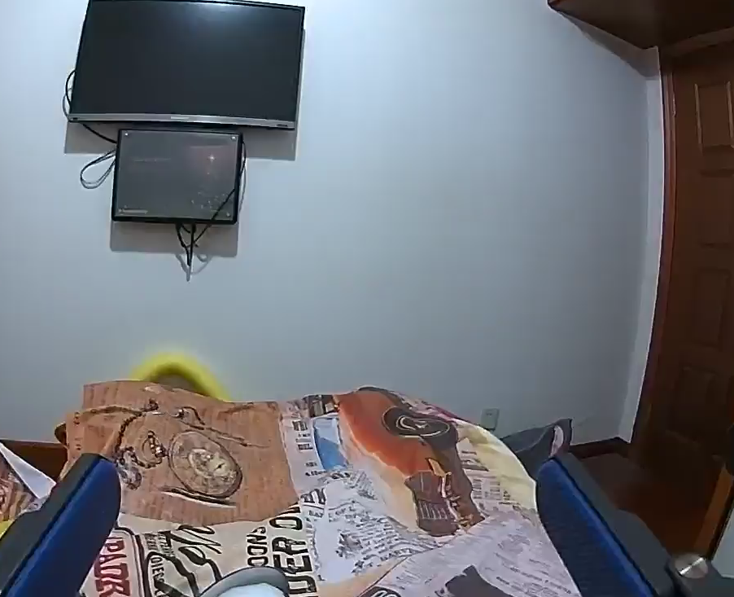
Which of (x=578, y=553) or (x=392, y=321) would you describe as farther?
(x=392, y=321)

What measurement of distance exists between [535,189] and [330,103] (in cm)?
88.0

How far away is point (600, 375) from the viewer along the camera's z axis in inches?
84.80

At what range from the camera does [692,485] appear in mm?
1731

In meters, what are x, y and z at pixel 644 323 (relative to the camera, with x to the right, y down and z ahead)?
(1.347, 0.110, 2.150)

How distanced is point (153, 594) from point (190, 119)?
136.0 cm

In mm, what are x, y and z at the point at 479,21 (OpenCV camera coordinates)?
(466, -1101, 1743)

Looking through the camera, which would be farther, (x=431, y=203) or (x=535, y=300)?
(x=535, y=300)

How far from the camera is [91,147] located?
1377 millimetres

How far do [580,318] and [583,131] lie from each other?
0.814 meters

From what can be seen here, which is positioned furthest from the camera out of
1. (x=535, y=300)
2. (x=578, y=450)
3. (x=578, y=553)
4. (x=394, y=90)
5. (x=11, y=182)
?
(x=578, y=450)

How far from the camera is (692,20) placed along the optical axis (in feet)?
5.149

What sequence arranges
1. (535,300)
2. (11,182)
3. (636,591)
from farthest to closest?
(535,300) > (11,182) > (636,591)

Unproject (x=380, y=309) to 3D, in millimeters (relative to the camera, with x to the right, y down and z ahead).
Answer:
(47, 37, 1755)

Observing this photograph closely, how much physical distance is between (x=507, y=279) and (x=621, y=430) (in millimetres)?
1092

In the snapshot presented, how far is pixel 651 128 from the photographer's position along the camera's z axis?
6.822 feet

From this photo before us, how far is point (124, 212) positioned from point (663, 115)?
7.707ft

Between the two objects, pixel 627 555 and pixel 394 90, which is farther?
pixel 394 90

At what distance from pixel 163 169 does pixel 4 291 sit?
680 millimetres

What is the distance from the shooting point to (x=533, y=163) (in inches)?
74.21

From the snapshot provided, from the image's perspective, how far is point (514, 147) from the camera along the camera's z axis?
1.851 meters

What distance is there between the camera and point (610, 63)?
6.499 ft

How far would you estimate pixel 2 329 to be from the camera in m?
1.336
